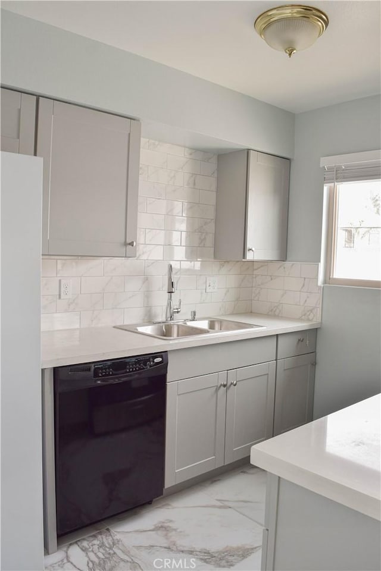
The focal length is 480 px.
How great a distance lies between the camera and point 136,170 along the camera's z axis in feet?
8.99

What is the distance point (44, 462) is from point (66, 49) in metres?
1.99

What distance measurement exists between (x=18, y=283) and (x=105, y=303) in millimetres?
1179

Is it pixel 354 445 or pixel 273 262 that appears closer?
pixel 354 445

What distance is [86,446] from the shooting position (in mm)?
2270

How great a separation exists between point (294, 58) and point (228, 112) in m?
0.62

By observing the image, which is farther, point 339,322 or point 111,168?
point 339,322

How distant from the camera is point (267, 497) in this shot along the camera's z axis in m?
1.32

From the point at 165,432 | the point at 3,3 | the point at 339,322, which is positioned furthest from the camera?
the point at 339,322

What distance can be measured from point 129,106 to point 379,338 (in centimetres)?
221

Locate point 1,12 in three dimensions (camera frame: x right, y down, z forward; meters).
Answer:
(-0.86, -1.25, 2.18)

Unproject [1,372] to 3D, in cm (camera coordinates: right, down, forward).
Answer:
(-73, 34, 185)

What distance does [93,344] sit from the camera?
8.03 feet

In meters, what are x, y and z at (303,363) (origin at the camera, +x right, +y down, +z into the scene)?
(0.83, 0.57, 3.49)

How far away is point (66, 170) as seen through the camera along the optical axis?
96.3 inches

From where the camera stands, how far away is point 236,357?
2.97 m

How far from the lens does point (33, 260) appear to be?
1.91 m

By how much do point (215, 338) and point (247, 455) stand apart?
3.08 feet

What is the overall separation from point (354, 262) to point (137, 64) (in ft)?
6.49

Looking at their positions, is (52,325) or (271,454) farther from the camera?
(52,325)

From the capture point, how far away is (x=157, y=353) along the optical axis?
2.51 metres

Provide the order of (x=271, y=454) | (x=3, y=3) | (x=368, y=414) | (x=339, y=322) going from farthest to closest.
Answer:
(x=339, y=322), (x=3, y=3), (x=368, y=414), (x=271, y=454)

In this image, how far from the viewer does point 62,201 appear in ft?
8.02
